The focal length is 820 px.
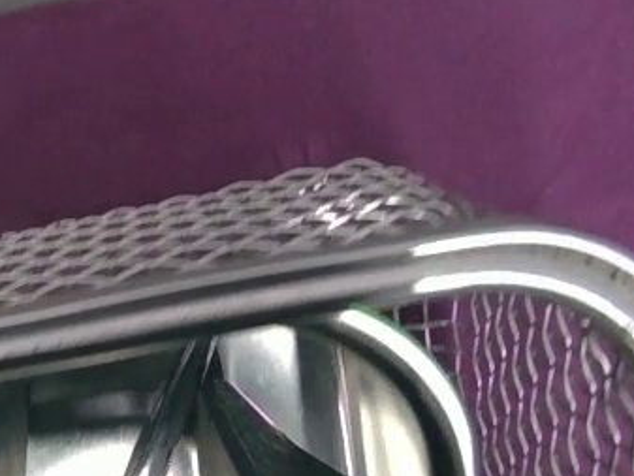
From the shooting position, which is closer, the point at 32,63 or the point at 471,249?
the point at 471,249

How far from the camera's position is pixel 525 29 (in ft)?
0.493

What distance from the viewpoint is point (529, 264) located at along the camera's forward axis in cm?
8.5

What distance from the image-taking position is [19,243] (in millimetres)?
120

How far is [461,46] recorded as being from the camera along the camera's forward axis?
0.487 ft

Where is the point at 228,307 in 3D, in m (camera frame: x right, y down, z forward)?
(-0.009, 0.007, 0.080)

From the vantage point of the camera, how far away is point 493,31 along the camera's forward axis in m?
0.149

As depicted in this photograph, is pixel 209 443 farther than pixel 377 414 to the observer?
No

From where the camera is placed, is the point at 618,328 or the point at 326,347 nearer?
the point at 618,328

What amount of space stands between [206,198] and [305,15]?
0.036m

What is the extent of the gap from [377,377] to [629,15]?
0.241 feet

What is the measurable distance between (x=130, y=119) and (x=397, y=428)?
0.232ft

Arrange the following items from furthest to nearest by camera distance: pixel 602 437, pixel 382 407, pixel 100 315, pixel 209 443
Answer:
pixel 382 407 → pixel 209 443 → pixel 602 437 → pixel 100 315

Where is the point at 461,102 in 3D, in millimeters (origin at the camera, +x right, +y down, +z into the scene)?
(24, -23, 151)

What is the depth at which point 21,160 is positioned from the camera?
13.7cm

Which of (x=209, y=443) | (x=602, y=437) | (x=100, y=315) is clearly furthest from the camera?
(x=209, y=443)

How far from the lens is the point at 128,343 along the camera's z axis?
0.266ft

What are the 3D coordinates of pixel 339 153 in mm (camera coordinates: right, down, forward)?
(3, -15, 149)

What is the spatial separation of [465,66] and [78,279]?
0.085 metres

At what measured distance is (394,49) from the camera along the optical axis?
0.146 m

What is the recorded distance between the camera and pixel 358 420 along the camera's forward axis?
0.150 metres

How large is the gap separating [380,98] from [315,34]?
0.016m

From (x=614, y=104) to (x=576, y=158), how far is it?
0.011 metres
